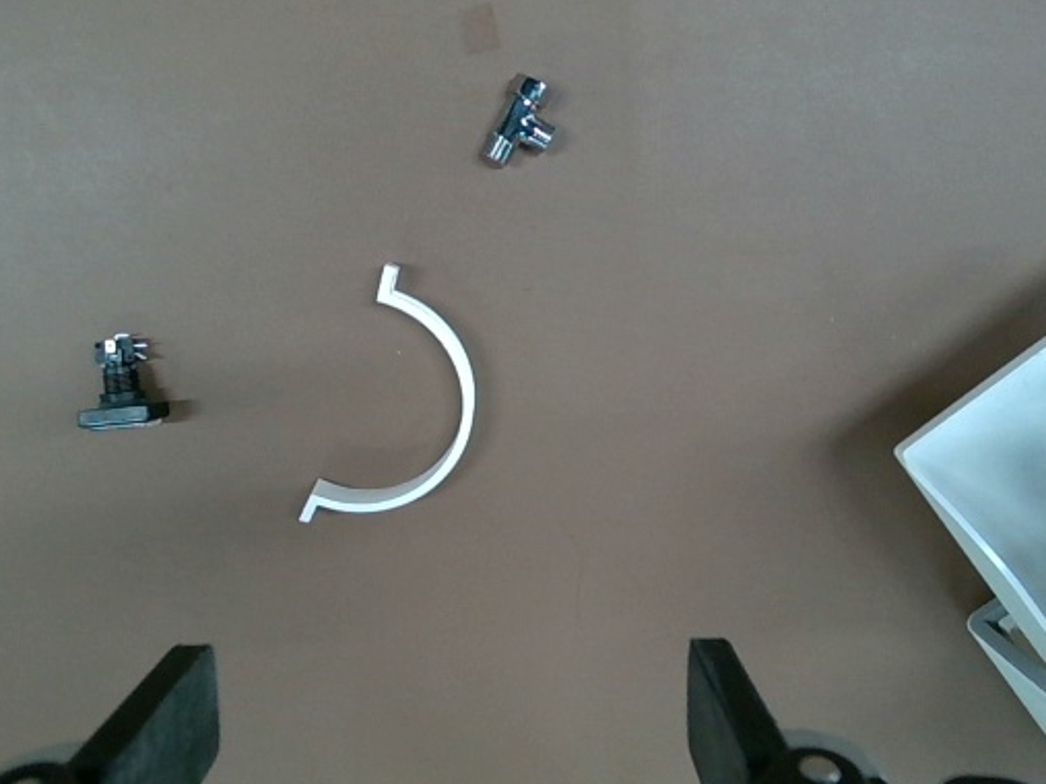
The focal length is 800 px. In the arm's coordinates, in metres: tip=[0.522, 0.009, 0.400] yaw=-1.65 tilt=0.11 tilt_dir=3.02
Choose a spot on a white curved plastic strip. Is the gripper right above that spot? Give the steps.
White curved plastic strip: at (467, 399)
Spot straight below the gripper: (495, 329)
Error right in the image ≈ -0.020 m
Error up in the image ≈ -0.047 m
Image right, in the arm's axes = (cos(yaw), sin(yaw)) = (cos(-1.65), sin(-1.65)) = (-0.079, -0.997)
Image up, in the arm's axes = (-sin(yaw), cos(yaw)) = (0.997, -0.079)
Move = error right × image right + error up × image up = -0.020 × (-0.079, -0.997) + (-0.047) × (0.997, -0.079) = (-0.045, 0.024) m
Target = tip + move = (0.522, 0.009) + (-0.045, 0.024) = (0.477, 0.033) m
Distance to move = √((-0.045)² + 0.024²) = 0.051 m
Lined up (within 0.02 m)? 0.051 ≥ 0.02, so no
